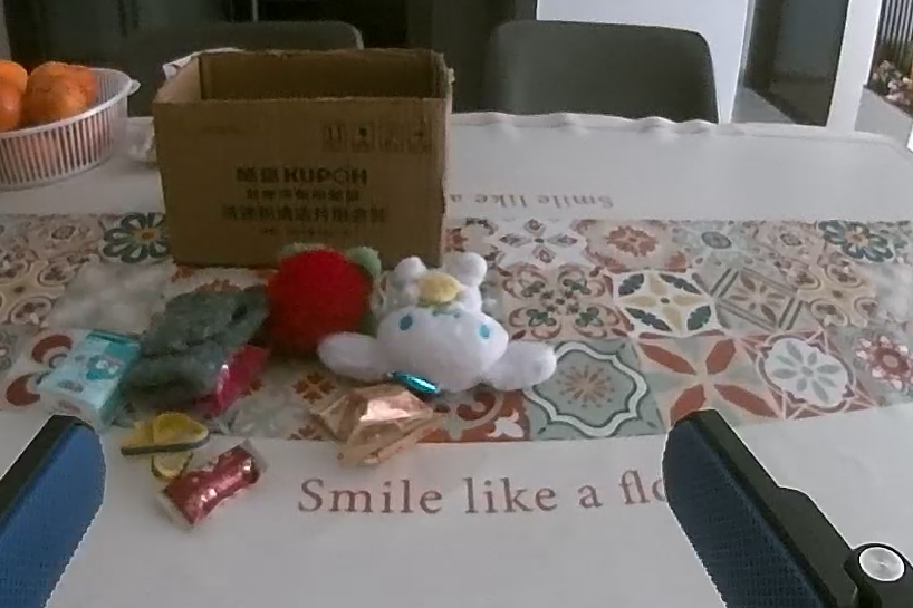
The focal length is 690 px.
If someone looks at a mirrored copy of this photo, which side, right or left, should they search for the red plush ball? right
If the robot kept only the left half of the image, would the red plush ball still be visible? yes
